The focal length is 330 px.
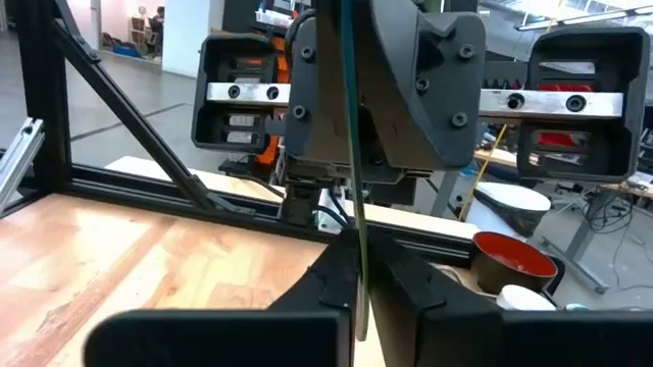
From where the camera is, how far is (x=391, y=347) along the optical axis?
0.249 feet

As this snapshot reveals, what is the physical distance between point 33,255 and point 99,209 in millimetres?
113

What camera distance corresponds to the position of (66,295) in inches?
12.53

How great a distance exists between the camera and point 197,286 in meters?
0.368

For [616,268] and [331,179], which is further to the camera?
[616,268]

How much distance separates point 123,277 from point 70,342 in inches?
3.36

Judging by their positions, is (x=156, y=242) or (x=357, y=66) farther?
(x=156, y=242)

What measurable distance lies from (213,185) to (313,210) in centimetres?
20.6

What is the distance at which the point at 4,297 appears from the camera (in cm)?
30.2

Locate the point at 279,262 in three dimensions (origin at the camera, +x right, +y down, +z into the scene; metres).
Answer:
(-0.066, 0.104, 0.441)

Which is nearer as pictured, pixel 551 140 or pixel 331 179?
pixel 551 140

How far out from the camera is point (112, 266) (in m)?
0.367

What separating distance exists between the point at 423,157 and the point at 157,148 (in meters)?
0.435

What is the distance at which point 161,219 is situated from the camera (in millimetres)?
475

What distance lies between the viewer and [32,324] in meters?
0.283

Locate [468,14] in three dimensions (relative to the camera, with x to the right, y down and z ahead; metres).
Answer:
(0.051, -0.062, 0.119)

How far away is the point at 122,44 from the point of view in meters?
4.755

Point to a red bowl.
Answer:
(513,262)
